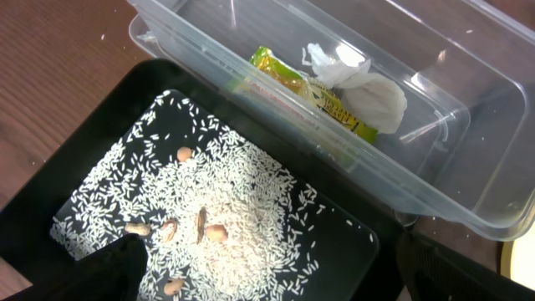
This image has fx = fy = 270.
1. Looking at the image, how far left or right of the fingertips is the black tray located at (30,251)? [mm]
left 190 millimeters
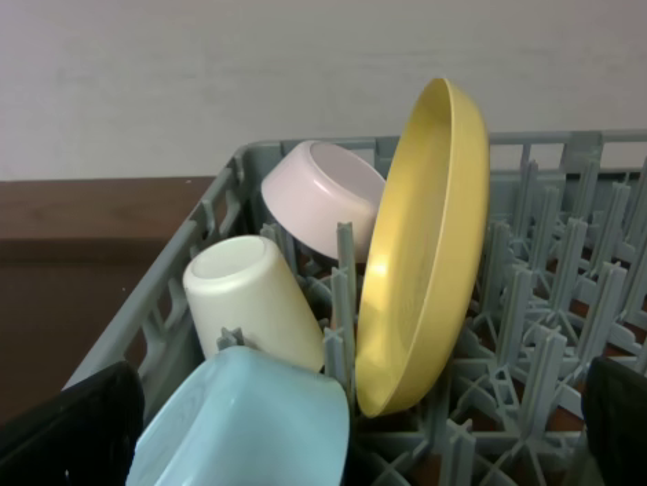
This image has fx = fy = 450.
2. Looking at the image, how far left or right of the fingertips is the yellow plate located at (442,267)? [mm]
right 32 millimeters
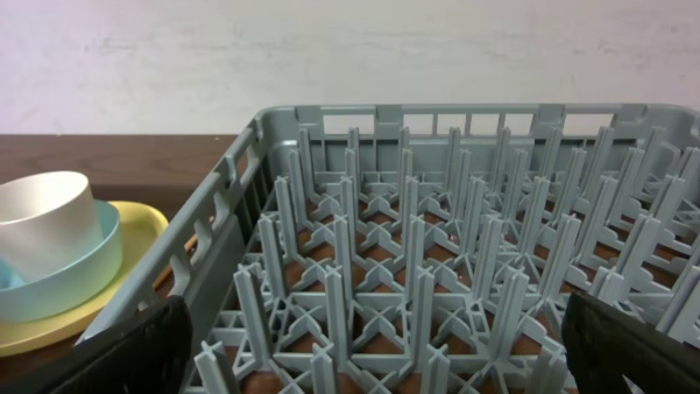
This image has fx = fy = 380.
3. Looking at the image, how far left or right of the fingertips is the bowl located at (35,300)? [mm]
left 249 millimeters
